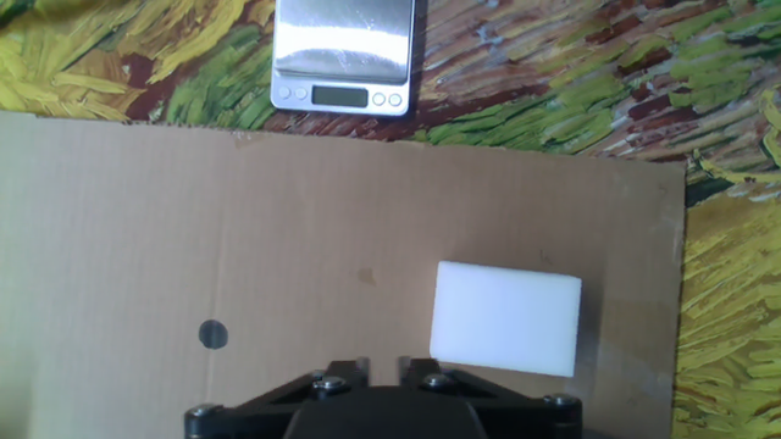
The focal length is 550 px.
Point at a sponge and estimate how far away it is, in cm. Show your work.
Position in the image: (505, 310)
Endpoints: (434, 310), (576, 327)
Size in pixels = √((576 - 434)² + (327 - 310)²) = 143 px
Real size ≈ 9.9 cm
Distance = focal length · real size / size in pixels = 550 · 9.9 / 143 = 38.1 cm
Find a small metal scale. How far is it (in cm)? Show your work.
Position in the image: (343, 38)
Endpoints: (273, 51), (411, 58)
Size in pixels = √((411 - 273)² + (58 - 51)²) = 138 px
Real size ≈ 10.4 cm
Distance = focal length · real size / size in pixels = 550 · 10.4 / 138 = 41.4 cm
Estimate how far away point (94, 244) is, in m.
0.417
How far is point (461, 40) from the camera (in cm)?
43.0
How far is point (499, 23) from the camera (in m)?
0.430
